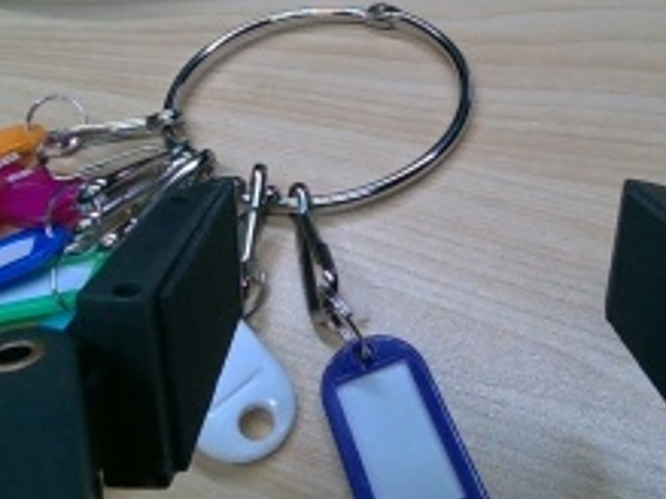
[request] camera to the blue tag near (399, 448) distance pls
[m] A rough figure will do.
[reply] 0.12m
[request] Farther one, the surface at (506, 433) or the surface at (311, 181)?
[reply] the surface at (311, 181)
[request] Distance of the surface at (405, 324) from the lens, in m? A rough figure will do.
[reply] 0.14m
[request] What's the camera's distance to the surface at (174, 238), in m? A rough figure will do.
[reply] 0.08m
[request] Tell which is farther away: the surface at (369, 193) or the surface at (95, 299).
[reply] the surface at (369, 193)
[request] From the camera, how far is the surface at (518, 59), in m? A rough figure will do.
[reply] 0.19m
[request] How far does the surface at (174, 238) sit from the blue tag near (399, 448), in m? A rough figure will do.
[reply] 0.06m
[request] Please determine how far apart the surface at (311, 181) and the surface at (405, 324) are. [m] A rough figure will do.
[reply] 0.05m
